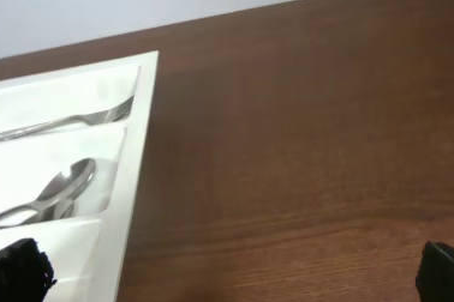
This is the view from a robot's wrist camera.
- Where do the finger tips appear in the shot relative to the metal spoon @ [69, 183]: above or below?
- In the shot, the finger tips are below the metal spoon @ [69, 183].
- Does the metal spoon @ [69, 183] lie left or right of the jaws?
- Left, judging by the image.
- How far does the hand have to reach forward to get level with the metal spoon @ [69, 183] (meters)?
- Estimated 0.203 meters.
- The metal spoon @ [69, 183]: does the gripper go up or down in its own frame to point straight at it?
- It's down.
